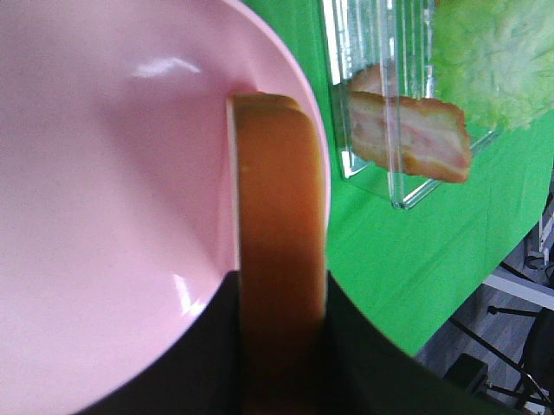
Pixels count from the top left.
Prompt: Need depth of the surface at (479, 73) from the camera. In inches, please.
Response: That's 12.0 inches.

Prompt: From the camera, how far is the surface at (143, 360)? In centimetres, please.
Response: Approximately 20.6 centimetres.

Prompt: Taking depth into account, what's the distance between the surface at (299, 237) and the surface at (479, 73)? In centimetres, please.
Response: Around 27.5 centimetres.

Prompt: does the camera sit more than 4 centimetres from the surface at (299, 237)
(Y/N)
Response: Y.

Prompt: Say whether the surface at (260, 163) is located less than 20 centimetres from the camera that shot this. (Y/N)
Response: Y.

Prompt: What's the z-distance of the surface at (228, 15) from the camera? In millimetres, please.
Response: 167 millimetres from the camera.

